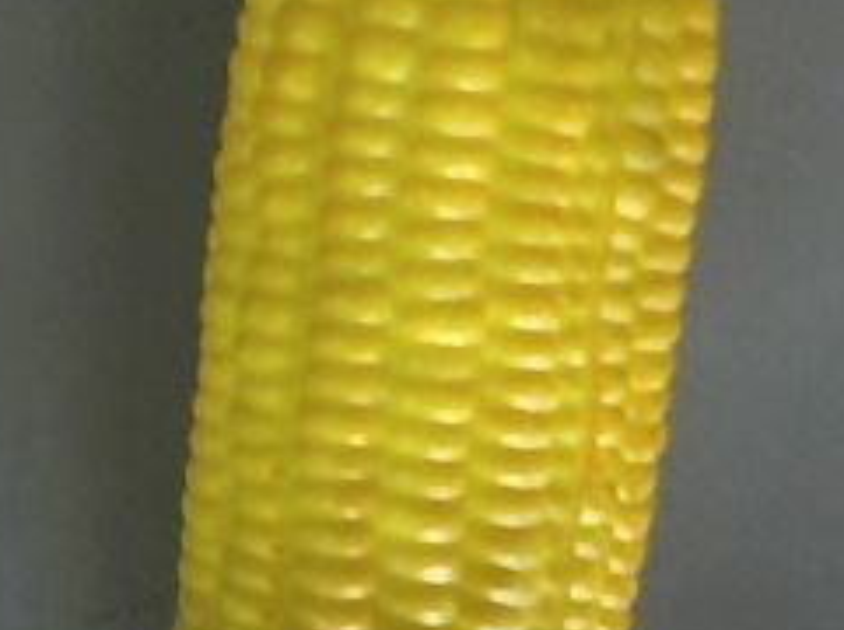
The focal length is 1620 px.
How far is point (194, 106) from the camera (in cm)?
19.7
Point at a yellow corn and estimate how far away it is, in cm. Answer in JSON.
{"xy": [464, 145], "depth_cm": 15.4}
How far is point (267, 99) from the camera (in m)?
0.164
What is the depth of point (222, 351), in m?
0.168
